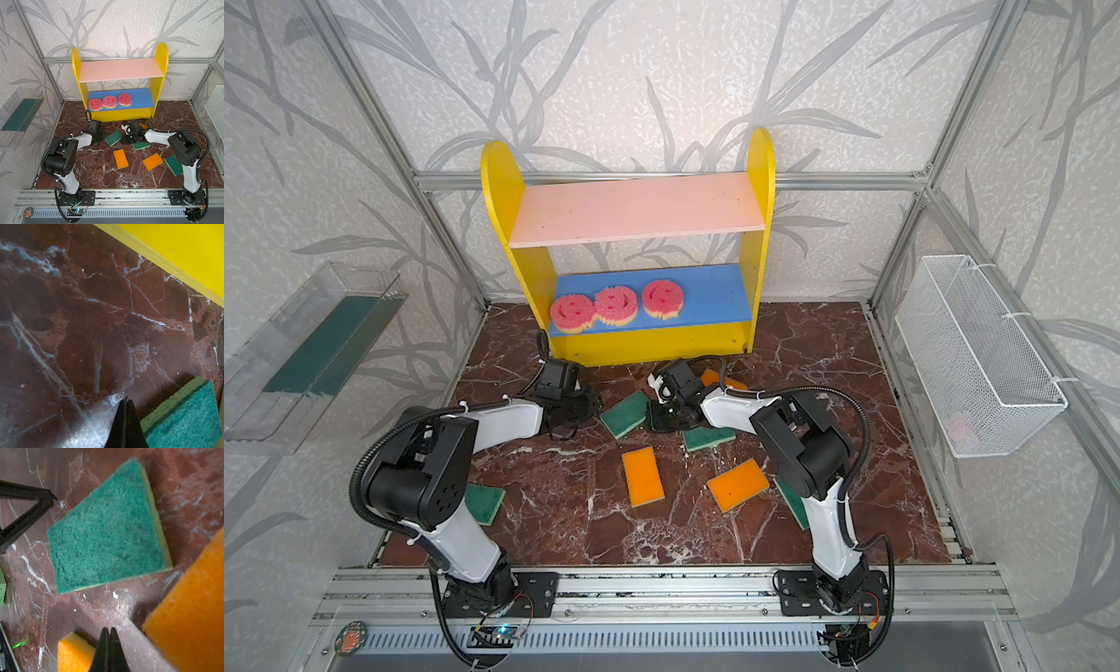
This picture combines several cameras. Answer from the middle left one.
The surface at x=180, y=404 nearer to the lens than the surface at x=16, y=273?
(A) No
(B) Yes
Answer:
A
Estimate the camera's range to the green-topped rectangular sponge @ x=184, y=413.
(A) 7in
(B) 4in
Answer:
B
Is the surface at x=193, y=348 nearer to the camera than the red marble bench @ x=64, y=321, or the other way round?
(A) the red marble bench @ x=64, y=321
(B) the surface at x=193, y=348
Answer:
A
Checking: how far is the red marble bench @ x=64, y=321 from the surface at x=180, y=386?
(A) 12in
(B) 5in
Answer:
B
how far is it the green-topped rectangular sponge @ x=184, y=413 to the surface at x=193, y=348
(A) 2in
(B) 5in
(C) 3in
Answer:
C
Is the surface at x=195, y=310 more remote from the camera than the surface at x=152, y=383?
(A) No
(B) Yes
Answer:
B
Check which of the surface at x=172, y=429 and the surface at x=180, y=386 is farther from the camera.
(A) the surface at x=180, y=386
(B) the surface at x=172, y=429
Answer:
A
